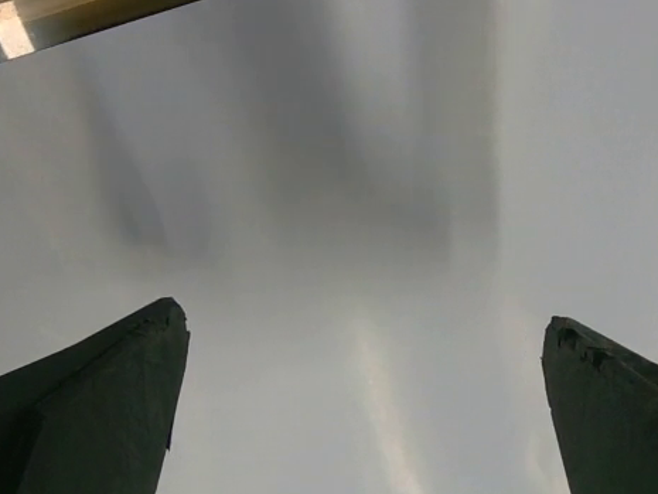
From where the camera is, is the point at <385, 203> the more distant one compared to the point at <89, 398>? Answer yes or no.
Answer: yes
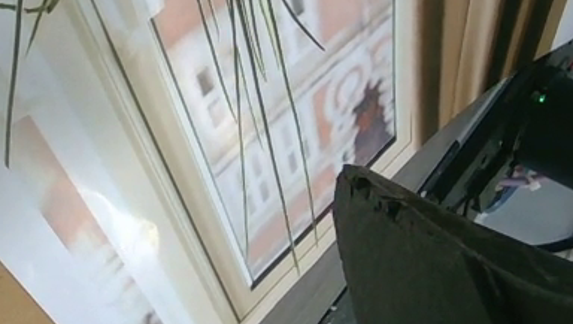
From where the camera is, is the point at <508, 262> the more distant one compared to the point at <567, 159>? Answer yes or no.
Answer: no
